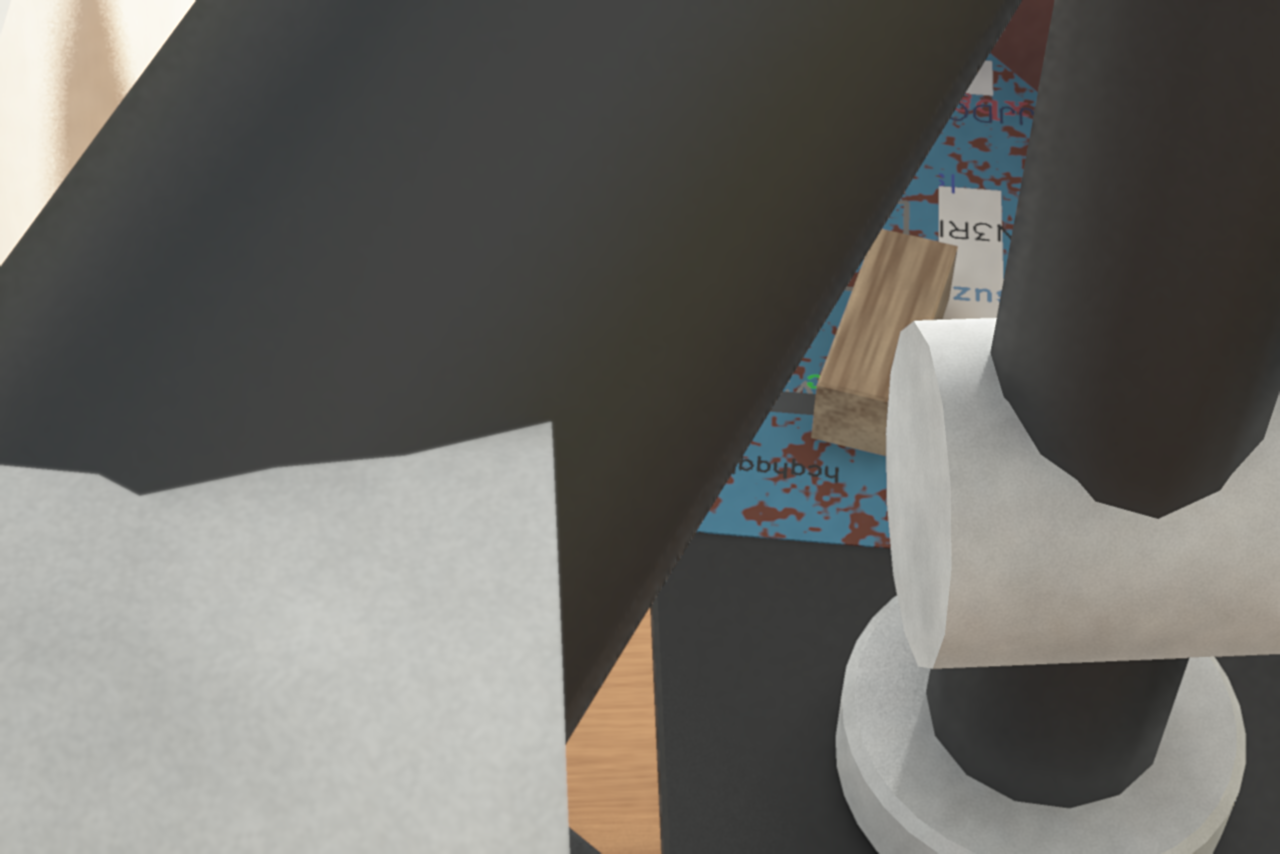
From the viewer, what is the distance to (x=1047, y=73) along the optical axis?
0.517m

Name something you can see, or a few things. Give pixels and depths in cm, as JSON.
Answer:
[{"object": "block", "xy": [871, 335], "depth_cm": 83.8}]

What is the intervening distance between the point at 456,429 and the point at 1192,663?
1.891ft

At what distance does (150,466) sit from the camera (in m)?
0.189

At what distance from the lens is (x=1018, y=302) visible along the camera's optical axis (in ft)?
1.833

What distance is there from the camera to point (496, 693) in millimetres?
175

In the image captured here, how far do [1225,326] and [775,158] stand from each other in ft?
1.116

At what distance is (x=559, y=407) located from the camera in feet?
0.662

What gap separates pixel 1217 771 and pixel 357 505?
56.3 centimetres

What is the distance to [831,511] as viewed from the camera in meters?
0.817

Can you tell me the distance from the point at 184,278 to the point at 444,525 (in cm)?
3.6

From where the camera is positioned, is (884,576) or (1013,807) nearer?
(1013,807)

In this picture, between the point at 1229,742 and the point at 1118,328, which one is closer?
the point at 1118,328

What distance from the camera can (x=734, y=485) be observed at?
32.51 inches

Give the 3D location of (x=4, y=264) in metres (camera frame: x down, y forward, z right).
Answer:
(-0.017, 0.211, -0.066)

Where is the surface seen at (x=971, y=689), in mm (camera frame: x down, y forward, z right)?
(85, 665, 108)

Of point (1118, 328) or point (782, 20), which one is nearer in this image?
point (782, 20)

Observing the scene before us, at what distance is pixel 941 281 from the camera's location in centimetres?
86.0
